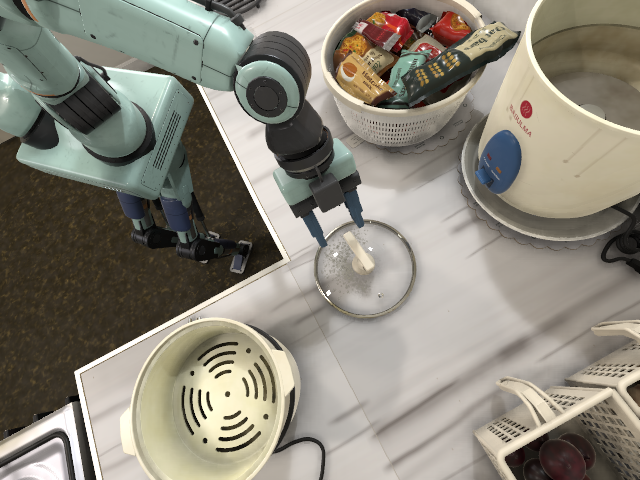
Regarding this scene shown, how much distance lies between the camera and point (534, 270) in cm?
50.5

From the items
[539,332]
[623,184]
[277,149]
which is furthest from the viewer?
[539,332]

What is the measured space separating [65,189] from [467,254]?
2.223 meters

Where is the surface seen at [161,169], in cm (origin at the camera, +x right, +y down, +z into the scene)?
(-39.7, -17.7, 77.4)

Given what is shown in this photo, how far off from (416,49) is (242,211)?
3.952ft

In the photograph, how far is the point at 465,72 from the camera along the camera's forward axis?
18.60 inches

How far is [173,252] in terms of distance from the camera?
1.588m

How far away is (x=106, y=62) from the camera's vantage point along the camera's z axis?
1.936 meters

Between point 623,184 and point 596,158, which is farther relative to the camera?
point 623,184

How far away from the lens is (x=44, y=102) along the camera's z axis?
1.702 ft

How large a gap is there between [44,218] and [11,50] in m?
1.900

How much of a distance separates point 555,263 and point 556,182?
0.168 m

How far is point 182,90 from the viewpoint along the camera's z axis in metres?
0.779

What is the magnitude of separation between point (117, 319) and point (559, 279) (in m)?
1.744

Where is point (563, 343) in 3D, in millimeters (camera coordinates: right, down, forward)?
(367, 156, 466)

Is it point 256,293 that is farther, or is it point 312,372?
point 256,293

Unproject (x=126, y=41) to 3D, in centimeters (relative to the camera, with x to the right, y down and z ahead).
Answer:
(-16.5, -16.9, 26.3)

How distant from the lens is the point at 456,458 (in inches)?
17.32

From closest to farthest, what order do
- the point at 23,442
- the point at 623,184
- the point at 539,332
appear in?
1. the point at 623,184
2. the point at 539,332
3. the point at 23,442

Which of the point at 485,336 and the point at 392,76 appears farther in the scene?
the point at 392,76

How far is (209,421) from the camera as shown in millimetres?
404

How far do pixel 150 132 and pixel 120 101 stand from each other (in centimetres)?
8.4

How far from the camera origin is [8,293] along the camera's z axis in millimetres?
1661
